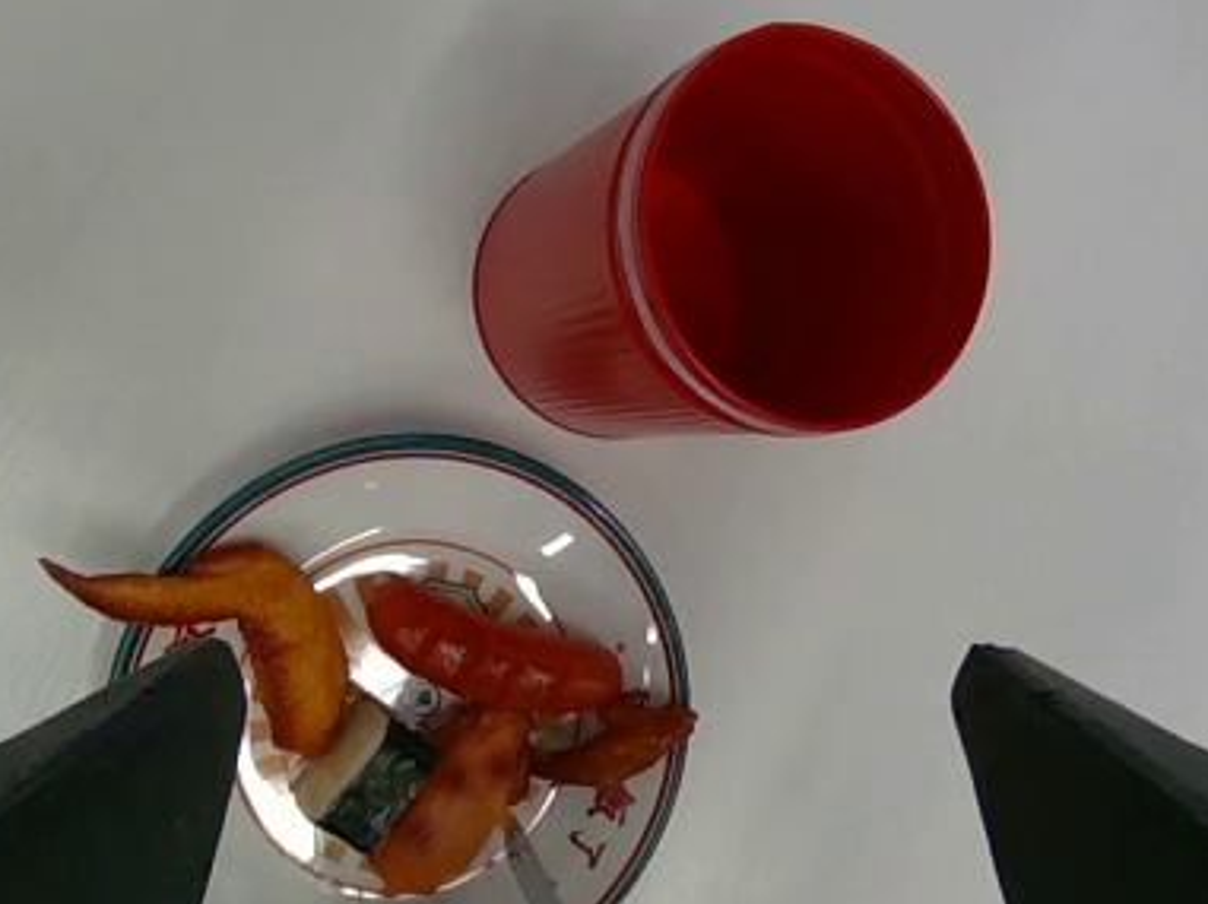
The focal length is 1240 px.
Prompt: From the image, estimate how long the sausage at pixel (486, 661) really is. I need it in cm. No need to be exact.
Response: 9

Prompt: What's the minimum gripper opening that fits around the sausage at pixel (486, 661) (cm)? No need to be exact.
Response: 3

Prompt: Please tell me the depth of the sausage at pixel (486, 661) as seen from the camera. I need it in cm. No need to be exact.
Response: 42

